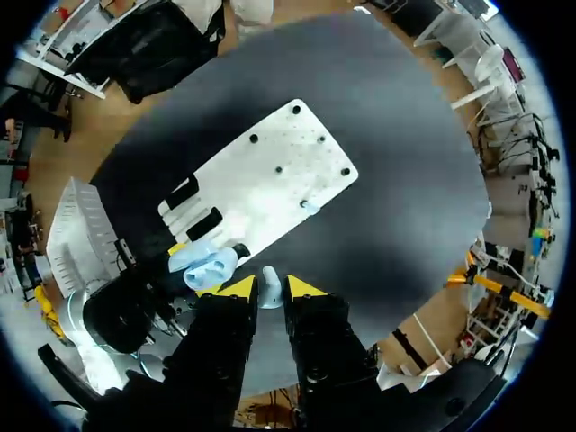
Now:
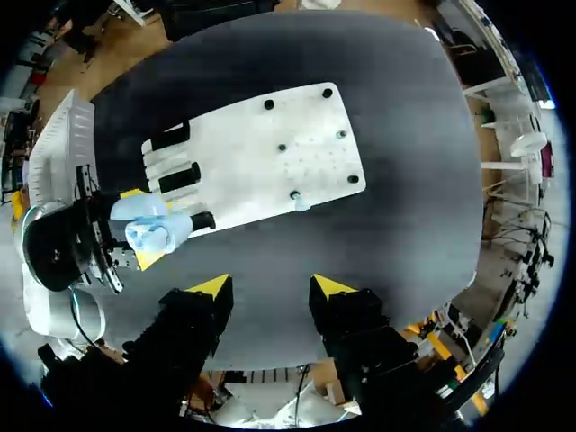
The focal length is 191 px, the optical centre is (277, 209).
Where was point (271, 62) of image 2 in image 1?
[240, 100]
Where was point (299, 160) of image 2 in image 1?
[296, 174]
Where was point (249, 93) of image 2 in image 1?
[233, 134]
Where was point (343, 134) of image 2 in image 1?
[323, 139]
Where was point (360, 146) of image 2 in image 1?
[340, 142]
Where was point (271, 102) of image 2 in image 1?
[254, 135]
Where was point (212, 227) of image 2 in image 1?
[247, 254]
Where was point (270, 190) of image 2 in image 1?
[283, 207]
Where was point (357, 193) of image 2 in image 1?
[353, 182]
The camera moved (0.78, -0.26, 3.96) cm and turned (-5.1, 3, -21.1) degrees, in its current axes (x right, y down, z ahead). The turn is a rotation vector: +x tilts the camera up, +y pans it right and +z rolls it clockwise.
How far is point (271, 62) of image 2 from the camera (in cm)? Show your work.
In image 1: (240, 100)
Lens distortion: too large to triangulate
Depth by eye ≈ 21.6 cm
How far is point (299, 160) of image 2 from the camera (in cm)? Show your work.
In image 1: (296, 174)
Lens distortion: small
Corrected for the turn = (296, 174) rotated by (5.1, -3, 21.1) degrees = (301, 164)
Disparity in y = 164 - 160 = 4 px, too small to triangulate
Depth by eye ≈ 23.4 cm
